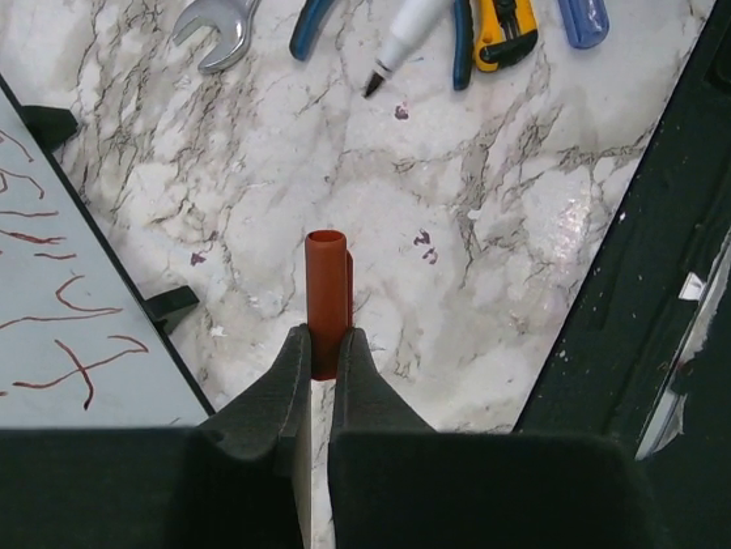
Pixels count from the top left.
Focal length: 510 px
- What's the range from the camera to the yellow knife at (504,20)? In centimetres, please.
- 30.3 cm
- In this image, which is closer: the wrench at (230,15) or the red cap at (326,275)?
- The red cap
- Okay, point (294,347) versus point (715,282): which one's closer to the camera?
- Point (294,347)
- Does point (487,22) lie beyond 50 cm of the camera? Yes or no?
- No
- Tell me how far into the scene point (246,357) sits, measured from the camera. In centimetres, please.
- 29.8 cm
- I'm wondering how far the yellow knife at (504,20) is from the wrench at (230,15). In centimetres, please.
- 16.8 cm
